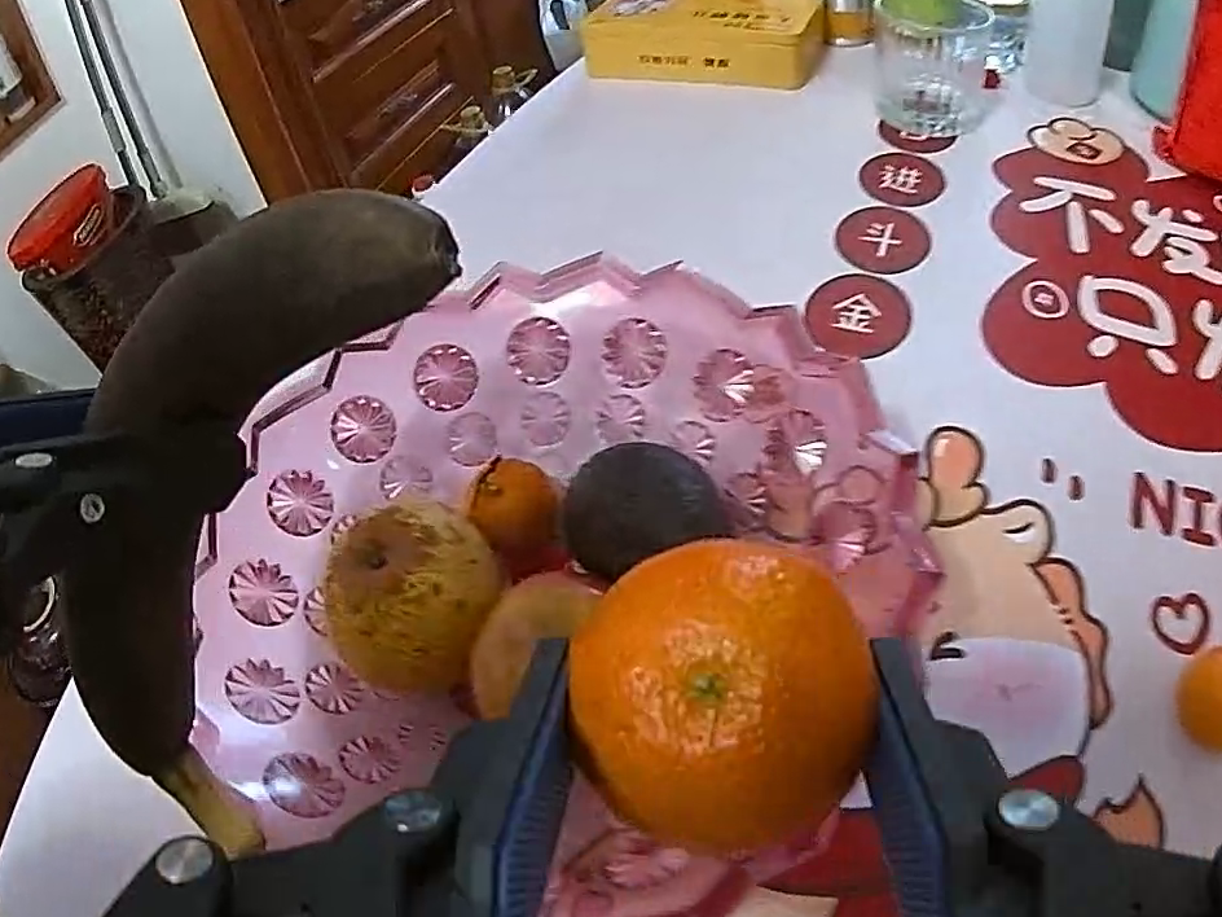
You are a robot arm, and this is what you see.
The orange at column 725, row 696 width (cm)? Looks like 4.1 centimetres.
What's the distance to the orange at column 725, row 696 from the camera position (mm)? 94 millimetres, roughly.
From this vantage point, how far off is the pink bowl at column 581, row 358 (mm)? Close to 337 millimetres.
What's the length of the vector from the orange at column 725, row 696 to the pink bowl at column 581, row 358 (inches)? approx 10.2 inches
